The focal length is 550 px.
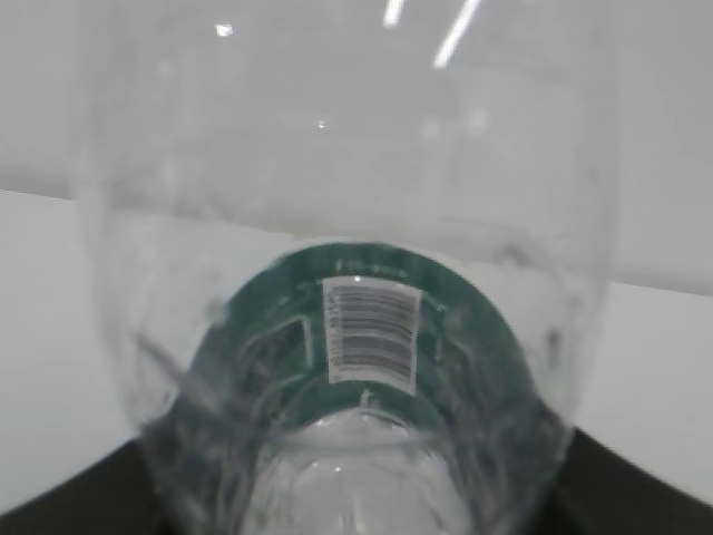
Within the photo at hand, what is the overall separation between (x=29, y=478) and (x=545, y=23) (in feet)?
1.119

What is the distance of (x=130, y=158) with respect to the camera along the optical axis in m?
0.407

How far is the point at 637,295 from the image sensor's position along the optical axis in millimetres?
356

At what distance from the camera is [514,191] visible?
1.225 feet

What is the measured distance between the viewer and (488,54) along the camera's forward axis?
33.0cm

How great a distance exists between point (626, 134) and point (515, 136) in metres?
0.066

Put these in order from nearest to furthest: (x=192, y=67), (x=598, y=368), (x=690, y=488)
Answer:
1. (x=690, y=488)
2. (x=598, y=368)
3. (x=192, y=67)

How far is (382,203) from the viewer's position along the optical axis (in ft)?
1.289

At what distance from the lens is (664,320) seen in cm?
33.6

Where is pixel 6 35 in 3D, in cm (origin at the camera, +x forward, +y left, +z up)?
(37.1, 23.8, 14.4)

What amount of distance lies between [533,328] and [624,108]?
0.473ft

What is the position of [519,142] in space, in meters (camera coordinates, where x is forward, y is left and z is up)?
(0.356, -0.104, 0.068)

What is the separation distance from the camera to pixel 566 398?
0.279m

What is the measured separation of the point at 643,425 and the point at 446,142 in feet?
0.657

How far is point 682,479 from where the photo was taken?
241mm

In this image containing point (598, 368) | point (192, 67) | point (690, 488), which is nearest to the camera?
point (690, 488)

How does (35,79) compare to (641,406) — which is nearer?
(641,406)

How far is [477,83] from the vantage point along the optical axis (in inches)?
13.40

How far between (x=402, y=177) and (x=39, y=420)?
0.831ft

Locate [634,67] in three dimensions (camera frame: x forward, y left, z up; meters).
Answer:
(0.320, -0.160, 0.104)

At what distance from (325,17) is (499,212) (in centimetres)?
17.2

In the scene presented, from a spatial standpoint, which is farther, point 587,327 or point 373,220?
point 373,220

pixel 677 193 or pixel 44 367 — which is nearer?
pixel 44 367
